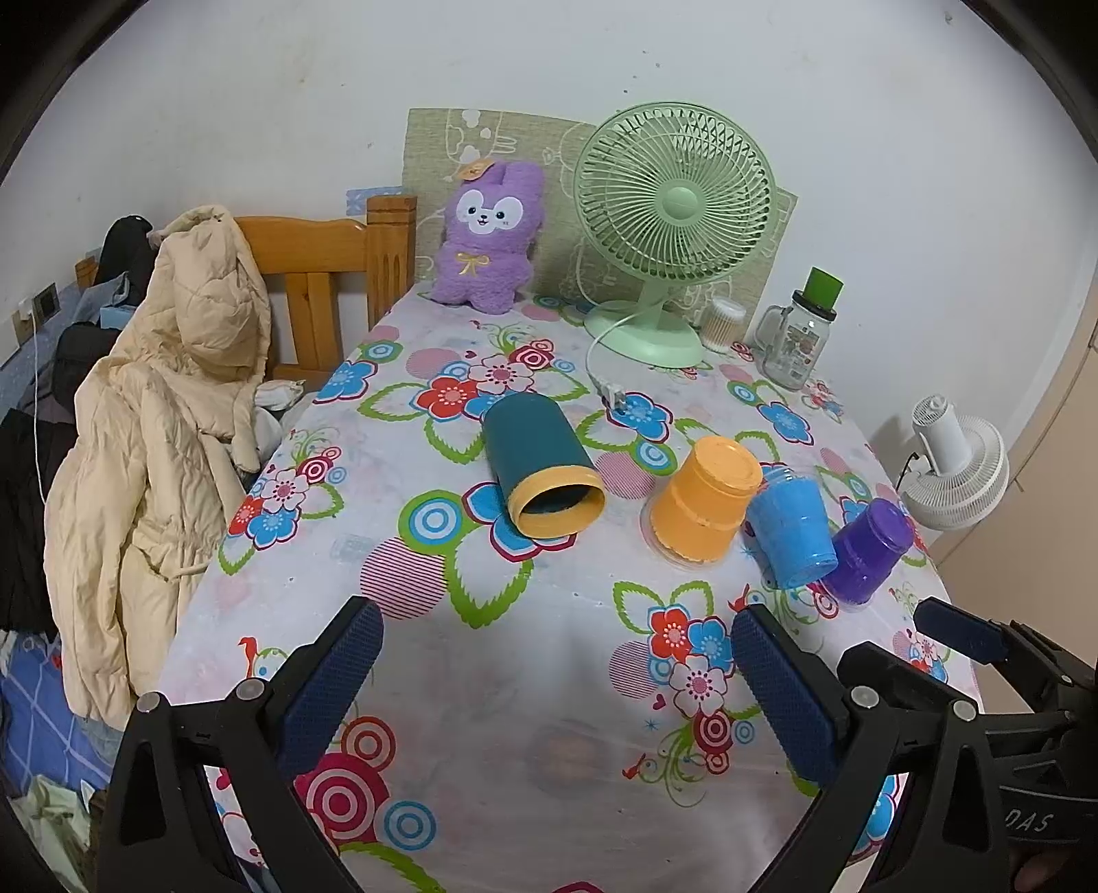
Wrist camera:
**From end to end, how long is the orange cup @ (707, 505)? Roughly is fine.**
Roughly 90 mm.

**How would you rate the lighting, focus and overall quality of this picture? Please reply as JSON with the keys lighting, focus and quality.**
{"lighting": "fairly even indoor light", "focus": "mostly sharp", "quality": "clear overall, with wide-angle distortion and dark corners"}

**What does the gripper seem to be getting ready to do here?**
It seems to be about to handle or sort the colourful cups on the table.

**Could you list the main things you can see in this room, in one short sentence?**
I can see several colourful cups, a purple plush toy, a green fan, a small white fan, a glass jar mug with a green lid, a floral table cover, a beige padded jacket and black gripper jaws.

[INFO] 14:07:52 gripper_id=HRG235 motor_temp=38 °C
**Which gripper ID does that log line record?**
HRG235

